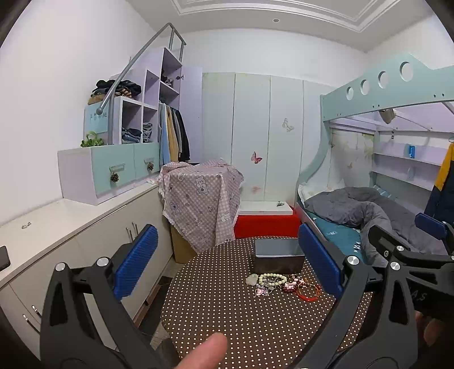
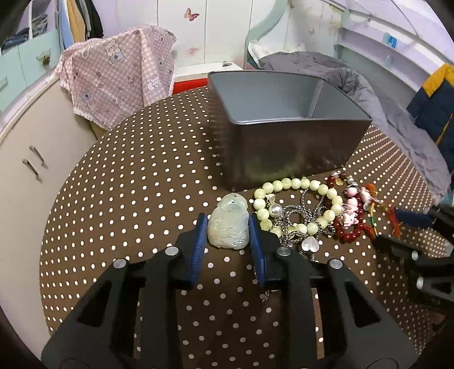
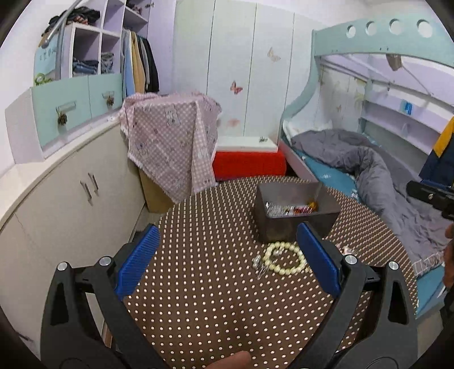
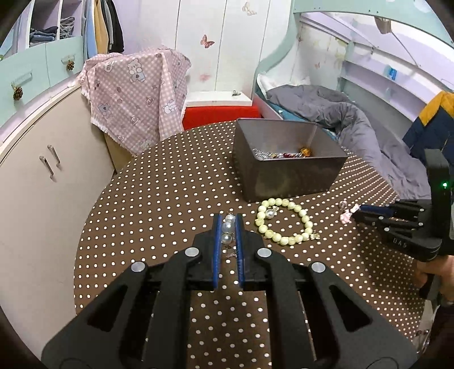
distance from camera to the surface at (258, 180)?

0.19 metres.

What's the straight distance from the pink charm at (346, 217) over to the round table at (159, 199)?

0.25 metres.

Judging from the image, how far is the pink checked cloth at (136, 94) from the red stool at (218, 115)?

0.74 metres.

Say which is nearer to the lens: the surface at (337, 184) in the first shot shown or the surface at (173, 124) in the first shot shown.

The surface at (173, 124) in the first shot shown.

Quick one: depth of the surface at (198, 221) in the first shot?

1.25 metres.

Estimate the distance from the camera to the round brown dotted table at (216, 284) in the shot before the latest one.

0.21 metres.

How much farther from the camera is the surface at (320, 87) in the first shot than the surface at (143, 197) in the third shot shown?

0.47 metres.

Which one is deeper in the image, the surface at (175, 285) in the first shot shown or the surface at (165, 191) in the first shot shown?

The surface at (165, 191) in the first shot shown.

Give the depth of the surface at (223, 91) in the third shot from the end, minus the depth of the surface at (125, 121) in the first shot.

-0.91 metres.

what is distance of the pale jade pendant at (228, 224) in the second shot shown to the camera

0.12 metres.

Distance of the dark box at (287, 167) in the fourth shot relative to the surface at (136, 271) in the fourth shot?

0.17 metres.

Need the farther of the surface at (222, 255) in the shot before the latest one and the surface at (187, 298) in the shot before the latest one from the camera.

The surface at (222, 255) in the shot before the latest one.

